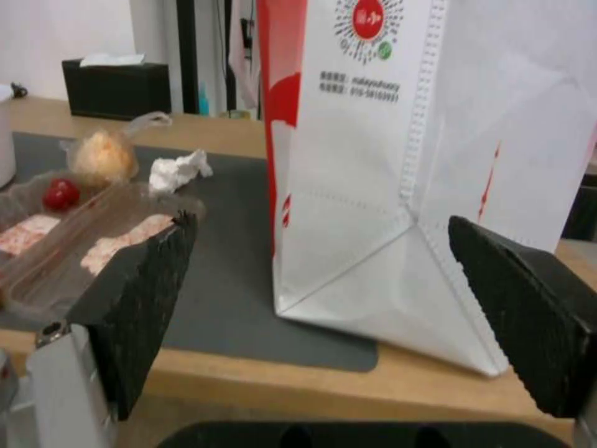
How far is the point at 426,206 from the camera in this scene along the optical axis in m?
0.22

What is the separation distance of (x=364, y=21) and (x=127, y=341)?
8.07 inches

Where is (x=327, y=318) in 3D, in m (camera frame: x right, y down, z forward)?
(0.025, 0.064, 0.268)

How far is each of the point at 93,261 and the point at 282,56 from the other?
0.842 ft

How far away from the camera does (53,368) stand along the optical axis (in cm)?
6.5

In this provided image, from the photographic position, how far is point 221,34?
142.3 cm

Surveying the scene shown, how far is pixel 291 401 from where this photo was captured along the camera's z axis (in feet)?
0.78

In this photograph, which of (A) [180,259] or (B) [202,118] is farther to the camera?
(B) [202,118]

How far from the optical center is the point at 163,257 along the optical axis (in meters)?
0.10

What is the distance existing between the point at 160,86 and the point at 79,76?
0.606 feet

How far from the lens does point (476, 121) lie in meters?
0.20

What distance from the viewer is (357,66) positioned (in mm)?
218

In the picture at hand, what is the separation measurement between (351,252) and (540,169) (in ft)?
0.44

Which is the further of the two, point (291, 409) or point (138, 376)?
point (291, 409)

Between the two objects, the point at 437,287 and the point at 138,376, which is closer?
the point at 138,376

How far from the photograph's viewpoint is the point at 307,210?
0.25m

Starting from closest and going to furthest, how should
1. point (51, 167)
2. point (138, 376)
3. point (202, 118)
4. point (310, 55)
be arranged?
point (138, 376) → point (310, 55) → point (51, 167) → point (202, 118)

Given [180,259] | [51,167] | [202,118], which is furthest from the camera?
[202,118]

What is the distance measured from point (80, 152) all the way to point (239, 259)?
11.50 inches

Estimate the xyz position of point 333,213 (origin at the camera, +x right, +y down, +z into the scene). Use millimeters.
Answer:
(27, -6, 246)

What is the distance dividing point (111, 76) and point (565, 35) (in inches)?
33.88

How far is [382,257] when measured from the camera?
239 millimetres

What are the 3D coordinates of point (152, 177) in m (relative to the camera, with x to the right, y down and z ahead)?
(-0.228, -0.053, 0.469)
